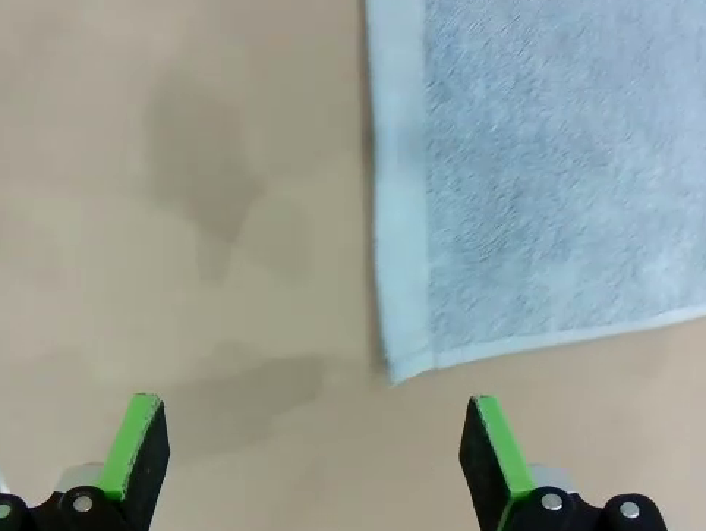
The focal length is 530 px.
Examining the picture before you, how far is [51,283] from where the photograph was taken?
165mm

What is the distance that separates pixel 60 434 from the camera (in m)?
0.185

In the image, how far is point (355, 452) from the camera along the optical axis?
8.22 inches

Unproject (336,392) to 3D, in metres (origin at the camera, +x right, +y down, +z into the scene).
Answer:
(-0.006, 0.048, 0.197)

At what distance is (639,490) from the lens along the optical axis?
0.841ft

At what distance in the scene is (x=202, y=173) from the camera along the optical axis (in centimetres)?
16.2

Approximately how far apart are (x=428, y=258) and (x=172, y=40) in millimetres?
112

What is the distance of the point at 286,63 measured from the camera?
154 millimetres

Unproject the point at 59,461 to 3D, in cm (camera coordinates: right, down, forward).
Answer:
(-12.3, 8.4, 18.9)

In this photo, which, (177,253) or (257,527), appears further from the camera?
(257,527)

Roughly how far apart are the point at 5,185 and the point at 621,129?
224 mm

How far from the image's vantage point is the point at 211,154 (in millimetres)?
160

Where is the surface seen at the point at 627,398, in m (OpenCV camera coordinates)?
(0.133, 0.064, 0.227)

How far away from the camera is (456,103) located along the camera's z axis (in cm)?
16.7

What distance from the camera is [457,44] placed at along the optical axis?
0.160m

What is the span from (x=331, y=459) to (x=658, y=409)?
16.9 cm

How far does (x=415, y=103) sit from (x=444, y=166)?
0.023 metres

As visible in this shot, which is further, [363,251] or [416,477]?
[416,477]

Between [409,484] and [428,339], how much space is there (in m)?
0.074

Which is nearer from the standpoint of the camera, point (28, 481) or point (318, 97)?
point (318, 97)

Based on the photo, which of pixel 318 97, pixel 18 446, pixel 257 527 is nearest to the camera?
pixel 318 97

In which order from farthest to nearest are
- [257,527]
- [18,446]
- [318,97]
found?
[257,527] → [18,446] → [318,97]

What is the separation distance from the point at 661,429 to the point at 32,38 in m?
0.329
